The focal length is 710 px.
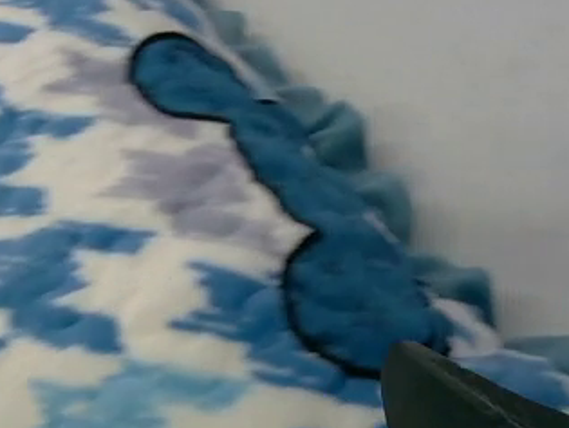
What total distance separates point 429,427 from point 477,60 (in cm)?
41.2

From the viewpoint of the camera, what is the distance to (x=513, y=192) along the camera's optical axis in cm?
46.2

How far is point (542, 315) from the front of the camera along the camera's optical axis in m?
0.43

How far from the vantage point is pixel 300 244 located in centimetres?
28.7

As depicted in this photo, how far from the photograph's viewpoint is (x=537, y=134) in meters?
0.47

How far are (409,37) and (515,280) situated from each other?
0.18m

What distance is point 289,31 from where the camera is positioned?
53.6 cm

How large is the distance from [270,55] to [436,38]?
0.370ft

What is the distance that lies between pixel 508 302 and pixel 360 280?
184mm

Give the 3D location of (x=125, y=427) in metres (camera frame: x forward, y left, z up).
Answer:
(0.262, 0.060, -0.081)

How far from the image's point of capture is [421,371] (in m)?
0.13

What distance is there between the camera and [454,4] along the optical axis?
52.0 cm

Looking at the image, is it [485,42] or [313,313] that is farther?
[485,42]

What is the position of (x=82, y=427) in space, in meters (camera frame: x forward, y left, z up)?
(0.265, 0.078, -0.083)

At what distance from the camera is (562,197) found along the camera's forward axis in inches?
17.98

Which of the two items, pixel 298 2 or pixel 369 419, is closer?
pixel 369 419

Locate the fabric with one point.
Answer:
(100, 293)
